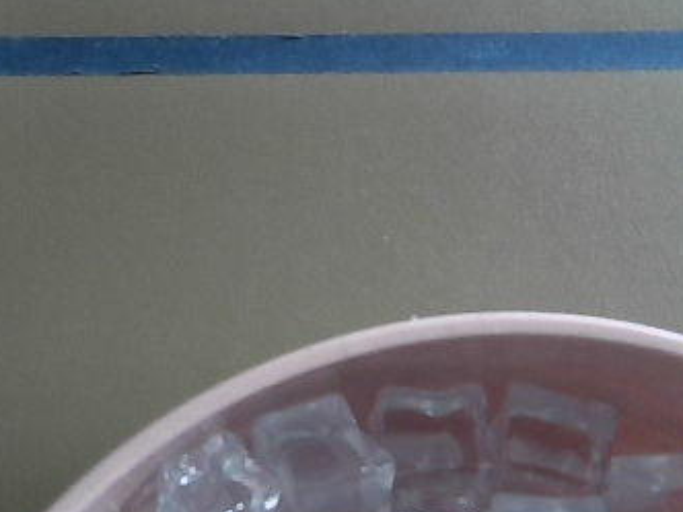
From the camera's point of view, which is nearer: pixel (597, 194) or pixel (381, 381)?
pixel (381, 381)
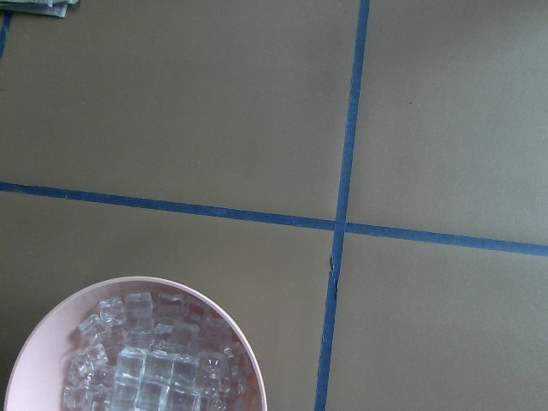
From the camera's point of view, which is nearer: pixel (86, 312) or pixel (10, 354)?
pixel (86, 312)
